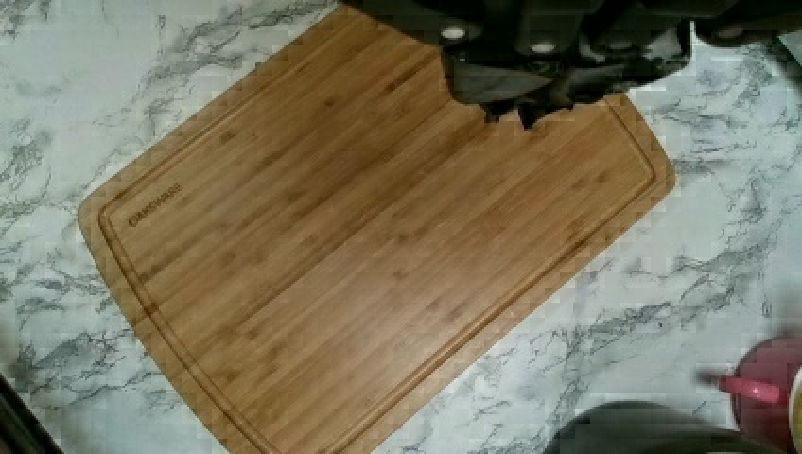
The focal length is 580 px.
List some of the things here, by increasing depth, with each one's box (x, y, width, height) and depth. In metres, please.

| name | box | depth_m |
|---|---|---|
| red mug | [719, 337, 83, 117] | 0.400 |
| wooden cutting board | [79, 8, 594, 446] | 0.458 |

